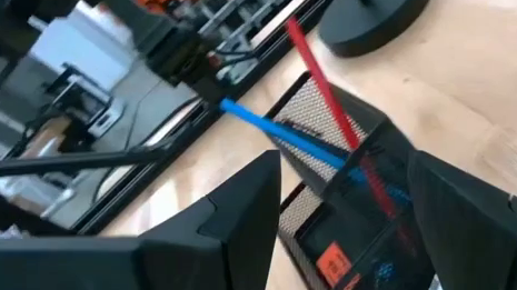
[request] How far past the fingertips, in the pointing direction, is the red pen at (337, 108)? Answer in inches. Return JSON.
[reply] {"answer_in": 4.3}
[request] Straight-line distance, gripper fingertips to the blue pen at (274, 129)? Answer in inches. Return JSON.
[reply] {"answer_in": 5.3}
